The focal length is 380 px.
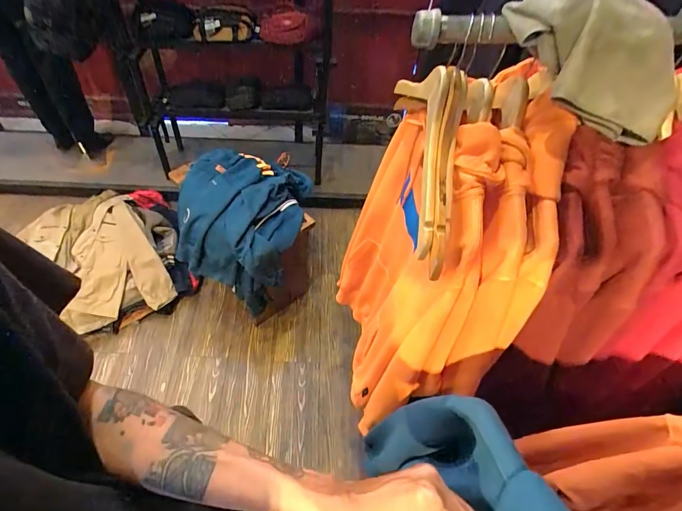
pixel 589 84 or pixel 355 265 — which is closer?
pixel 589 84

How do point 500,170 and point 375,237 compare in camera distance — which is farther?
point 375,237

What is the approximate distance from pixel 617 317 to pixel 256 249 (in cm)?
100.5

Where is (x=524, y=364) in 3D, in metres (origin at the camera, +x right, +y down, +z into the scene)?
(0.321, 0.195, 0.727)

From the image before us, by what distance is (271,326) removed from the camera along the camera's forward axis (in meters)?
1.620

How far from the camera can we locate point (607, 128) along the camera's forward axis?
1.721 ft

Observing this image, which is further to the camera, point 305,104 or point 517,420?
point 305,104

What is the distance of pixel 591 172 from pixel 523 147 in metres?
0.089

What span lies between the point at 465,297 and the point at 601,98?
11.55 inches

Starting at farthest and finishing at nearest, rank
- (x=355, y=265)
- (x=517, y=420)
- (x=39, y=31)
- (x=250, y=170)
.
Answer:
(x=39, y=31)
(x=250, y=170)
(x=355, y=265)
(x=517, y=420)

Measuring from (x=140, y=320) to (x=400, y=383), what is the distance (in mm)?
1234

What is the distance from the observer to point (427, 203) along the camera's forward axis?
1.829 feet

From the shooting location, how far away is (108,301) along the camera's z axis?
1524 millimetres

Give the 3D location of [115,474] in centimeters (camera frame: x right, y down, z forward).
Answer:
(-20.1, 19.4, 31.9)

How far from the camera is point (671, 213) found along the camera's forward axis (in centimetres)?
53.8

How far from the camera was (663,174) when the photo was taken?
552mm

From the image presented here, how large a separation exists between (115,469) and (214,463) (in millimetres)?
88

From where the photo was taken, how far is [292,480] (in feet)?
1.082

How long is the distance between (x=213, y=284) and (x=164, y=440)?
1.395m

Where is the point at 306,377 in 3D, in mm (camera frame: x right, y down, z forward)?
(-143, 479, 1503)

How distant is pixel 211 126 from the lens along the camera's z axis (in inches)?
94.35

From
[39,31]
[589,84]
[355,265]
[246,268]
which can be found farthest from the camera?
[39,31]

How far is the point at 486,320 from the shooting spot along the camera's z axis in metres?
0.610
